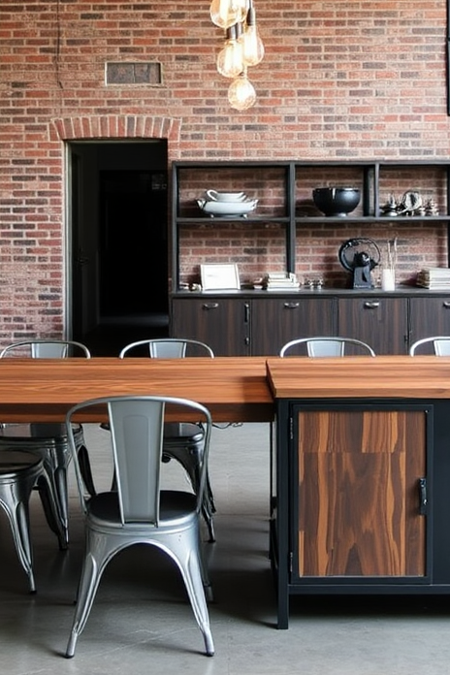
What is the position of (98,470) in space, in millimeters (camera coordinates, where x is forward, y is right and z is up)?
(5697, -726, -750)

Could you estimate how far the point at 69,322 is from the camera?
8174 millimetres

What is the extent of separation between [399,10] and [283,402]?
17.1ft

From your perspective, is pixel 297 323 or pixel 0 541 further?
pixel 297 323

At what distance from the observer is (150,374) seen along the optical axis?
13.9 ft

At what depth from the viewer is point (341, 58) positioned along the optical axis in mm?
7657

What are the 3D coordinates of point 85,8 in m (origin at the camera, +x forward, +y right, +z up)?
(7.66, -1.15, 2.71)

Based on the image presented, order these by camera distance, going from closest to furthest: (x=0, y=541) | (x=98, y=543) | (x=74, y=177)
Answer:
1. (x=98, y=543)
2. (x=0, y=541)
3. (x=74, y=177)

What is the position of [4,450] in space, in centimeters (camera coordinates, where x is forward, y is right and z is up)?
(422, -94, -47)

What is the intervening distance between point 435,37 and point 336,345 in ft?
12.4

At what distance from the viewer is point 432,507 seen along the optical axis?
352 centimetres

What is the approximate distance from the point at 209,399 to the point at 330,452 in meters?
0.49

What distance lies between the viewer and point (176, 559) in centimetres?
341

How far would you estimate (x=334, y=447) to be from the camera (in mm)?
3489

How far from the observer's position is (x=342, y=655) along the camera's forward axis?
3.37 m

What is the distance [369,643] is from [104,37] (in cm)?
567

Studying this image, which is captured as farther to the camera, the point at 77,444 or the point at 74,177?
the point at 74,177

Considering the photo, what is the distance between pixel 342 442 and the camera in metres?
3.49

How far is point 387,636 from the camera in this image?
352cm

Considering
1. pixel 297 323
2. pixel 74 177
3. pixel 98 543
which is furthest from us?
pixel 74 177

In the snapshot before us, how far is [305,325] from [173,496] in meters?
3.77

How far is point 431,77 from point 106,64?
2.68 metres

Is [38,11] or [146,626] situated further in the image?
[38,11]
